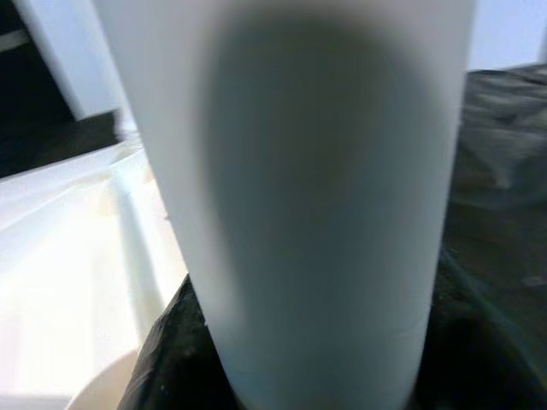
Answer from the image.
Question: How far away from the viewer does the spot at (275, 103) sit in inches? Number only.
Answer: 2

Question: The spot at (178, 307) further away than the spot at (260, 25)? True or false?
Answer: True

Question: What's the depth to the spot at (386, 232) in inches? Number only.
Answer: 2

Question: What's the as-the-crow-flies distance from the spot at (275, 103) to the spot at (386, 232) in inches? Number only.
Answer: 1

